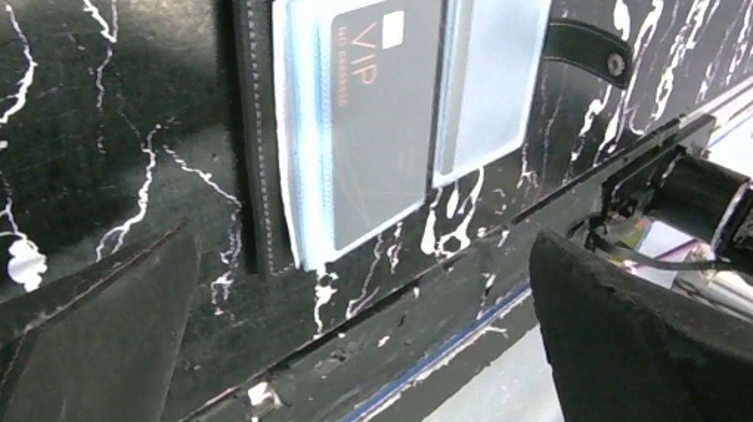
Q1. Are the gripper fingertips closer than 48 millimeters to the dark VIP card at column 386, row 42? Answer yes or no.
A1. No.

